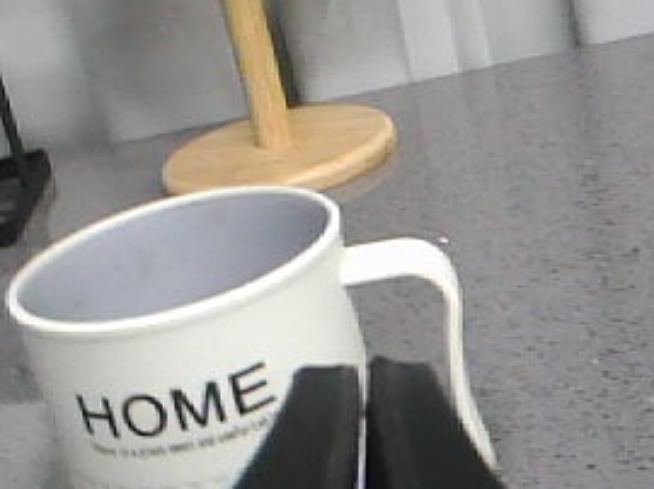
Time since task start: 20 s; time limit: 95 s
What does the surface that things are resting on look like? It is a grey, speckled surface like a countertop.
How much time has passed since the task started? 20 s have passed since the task started.
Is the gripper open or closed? The gripper is closed or very nearly so, with its two fingers close together.
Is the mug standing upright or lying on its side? Standing upright
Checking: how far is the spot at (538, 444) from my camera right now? 36.1 centimetres
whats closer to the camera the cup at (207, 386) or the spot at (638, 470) The cup at (207, 386)
